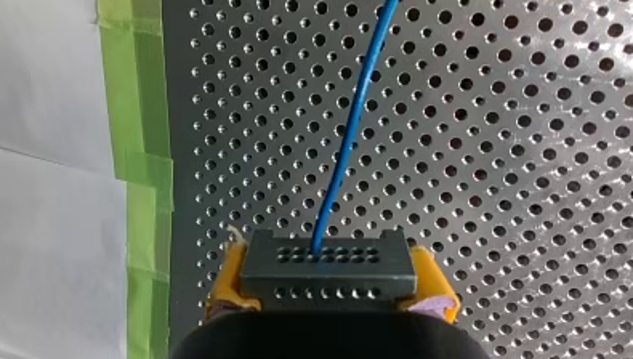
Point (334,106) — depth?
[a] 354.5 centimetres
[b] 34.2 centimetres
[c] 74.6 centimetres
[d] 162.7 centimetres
b
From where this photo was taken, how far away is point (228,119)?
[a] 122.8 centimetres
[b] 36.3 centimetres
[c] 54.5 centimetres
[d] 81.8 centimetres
b
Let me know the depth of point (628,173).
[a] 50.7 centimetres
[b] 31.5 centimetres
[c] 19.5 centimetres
b
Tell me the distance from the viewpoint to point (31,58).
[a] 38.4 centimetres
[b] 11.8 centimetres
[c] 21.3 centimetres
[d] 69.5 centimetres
a
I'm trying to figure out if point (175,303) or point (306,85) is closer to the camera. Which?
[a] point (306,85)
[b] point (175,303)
a
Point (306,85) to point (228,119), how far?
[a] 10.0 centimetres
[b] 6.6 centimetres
b
